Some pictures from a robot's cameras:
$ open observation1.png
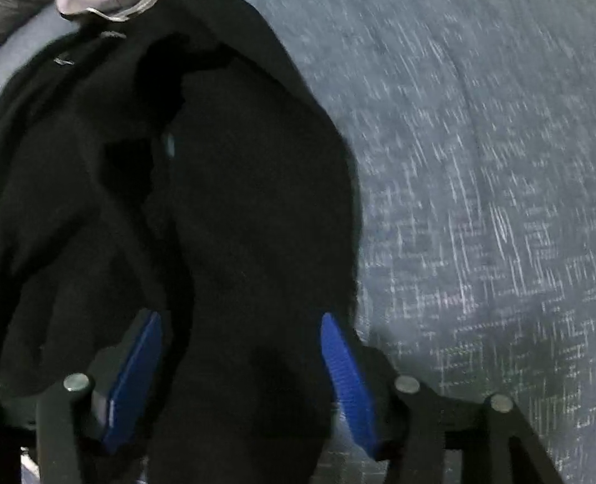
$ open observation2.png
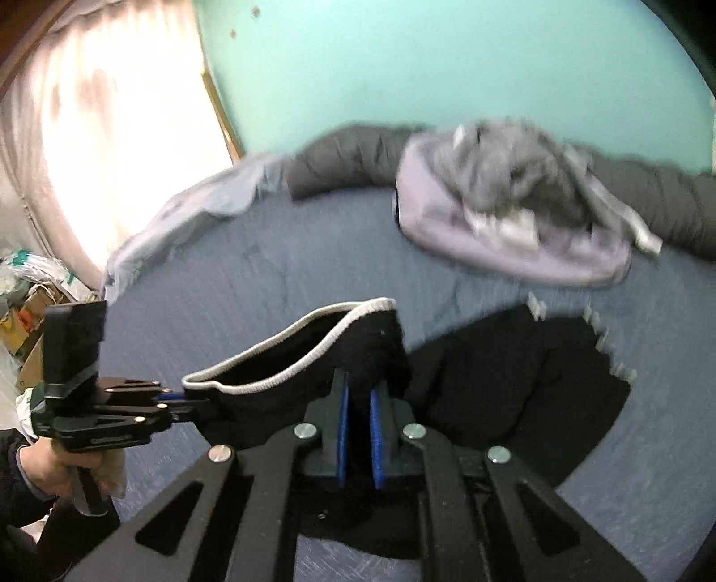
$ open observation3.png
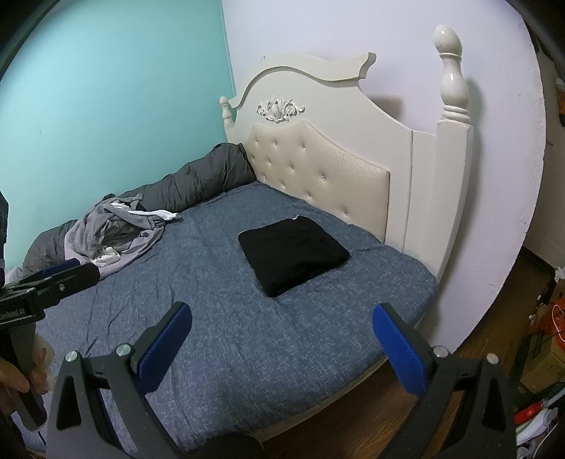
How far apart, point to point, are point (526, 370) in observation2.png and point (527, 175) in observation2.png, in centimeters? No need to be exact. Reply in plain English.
Going straight from point (526, 370) in observation2.png to point (527, 175) in observation2.png covers 35 centimeters.
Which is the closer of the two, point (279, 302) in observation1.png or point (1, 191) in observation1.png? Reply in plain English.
Between point (279, 302) in observation1.png and point (1, 191) in observation1.png, the one more in the foreground is point (279, 302) in observation1.png.
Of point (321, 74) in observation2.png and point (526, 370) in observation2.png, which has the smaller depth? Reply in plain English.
Out of point (321, 74) in observation2.png and point (526, 370) in observation2.png, closest to the camera is point (526, 370) in observation2.png.
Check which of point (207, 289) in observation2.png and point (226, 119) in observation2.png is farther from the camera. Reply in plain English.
Comparing how far point (207, 289) in observation2.png and point (226, 119) in observation2.png are from the camera, the farther is point (226, 119) in observation2.png.
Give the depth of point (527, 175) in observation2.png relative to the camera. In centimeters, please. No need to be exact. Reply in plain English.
Point (527, 175) in observation2.png lies at roughly 38 centimeters from the camera.
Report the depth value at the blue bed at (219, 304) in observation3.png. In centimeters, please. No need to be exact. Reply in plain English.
Measured from the camera, the blue bed at (219, 304) in observation3.png is 53 centimeters away.
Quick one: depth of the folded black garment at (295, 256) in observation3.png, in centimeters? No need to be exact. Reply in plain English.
Looking through the camera, the folded black garment at (295, 256) in observation3.png is about 54 centimeters away.
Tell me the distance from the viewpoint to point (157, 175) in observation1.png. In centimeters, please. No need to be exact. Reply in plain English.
The depth of point (157, 175) in observation1.png is 22 centimeters.
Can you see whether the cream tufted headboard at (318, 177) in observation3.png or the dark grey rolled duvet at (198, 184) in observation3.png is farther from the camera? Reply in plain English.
Measured from the camera, the farther of the cream tufted headboard at (318, 177) in observation3.png and the dark grey rolled duvet at (198, 184) in observation3.png is the dark grey rolled duvet.
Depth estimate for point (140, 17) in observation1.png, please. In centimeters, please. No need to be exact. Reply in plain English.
Relative to the camera, point (140, 17) in observation1.png sits at a depth of 33 centimeters.
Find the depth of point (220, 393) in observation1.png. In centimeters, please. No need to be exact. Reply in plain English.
As far as I can tell, point (220, 393) in observation1.png is 16 centimeters from the camera.
